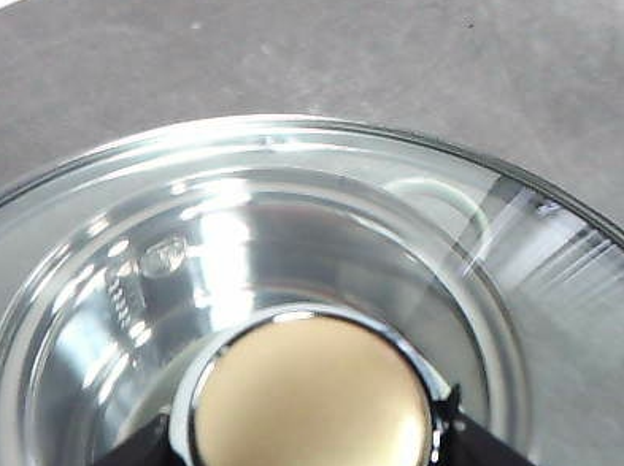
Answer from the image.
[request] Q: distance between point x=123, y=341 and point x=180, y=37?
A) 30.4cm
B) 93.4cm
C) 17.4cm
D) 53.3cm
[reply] D
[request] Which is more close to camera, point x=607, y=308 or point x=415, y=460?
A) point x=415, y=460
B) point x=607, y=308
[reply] A
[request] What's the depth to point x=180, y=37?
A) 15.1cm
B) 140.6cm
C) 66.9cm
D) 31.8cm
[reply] C
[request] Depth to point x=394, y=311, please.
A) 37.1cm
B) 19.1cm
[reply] B
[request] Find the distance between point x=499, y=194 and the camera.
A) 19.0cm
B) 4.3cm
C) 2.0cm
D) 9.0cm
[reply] A
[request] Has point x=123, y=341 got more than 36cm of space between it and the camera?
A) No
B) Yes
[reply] A
